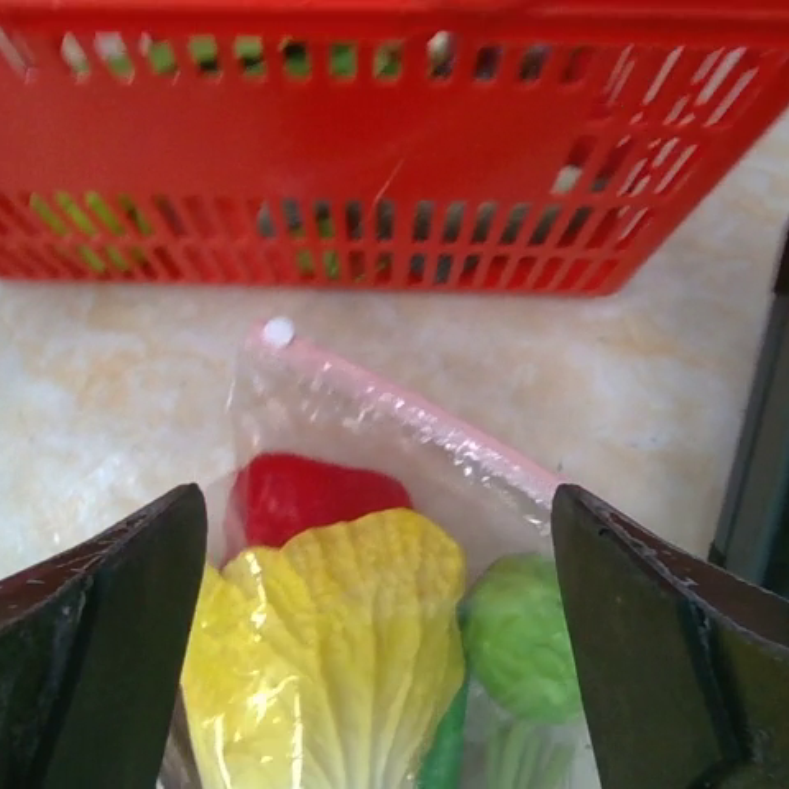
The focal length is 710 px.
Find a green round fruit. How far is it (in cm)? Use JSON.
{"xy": [516, 625], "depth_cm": 28.5}
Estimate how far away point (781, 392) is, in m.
0.275
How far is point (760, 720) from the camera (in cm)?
6.6
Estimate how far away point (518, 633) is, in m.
0.284
